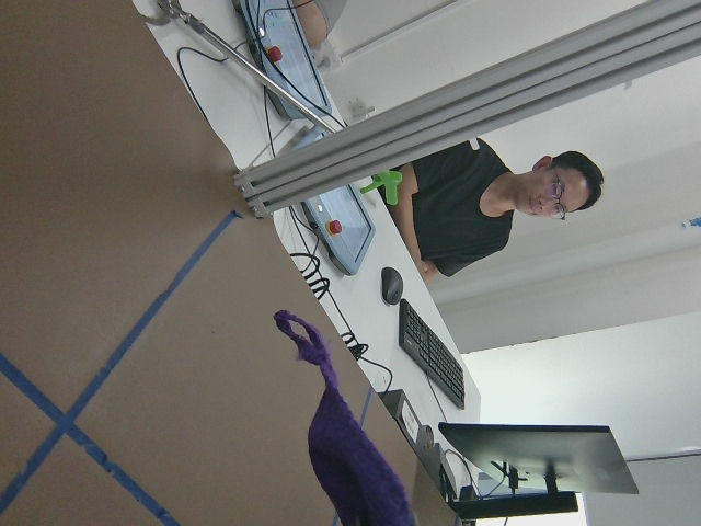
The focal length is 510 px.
Of point 130,470 and point 123,59, the one nearer the lens is point 130,470.
Point 496,215 has a depth from the camera of 174.3 centimetres.
Relative to the camera, point 455,206 sits at a depth of 174.1 centimetres.
Point 240,240 lies at roughly 68.0 centimetres from the camera.
From point 130,470 to point 195,335 it is 15.6 centimetres.
Weighing point 369,250 against point 195,335 for camera distance, the nearer is point 195,335.
The vector from point 455,206 to point 240,240 has a length of 118.7 centimetres.
The direct distance between point 496,215 and point 369,250 works out to 64.6 centimetres.
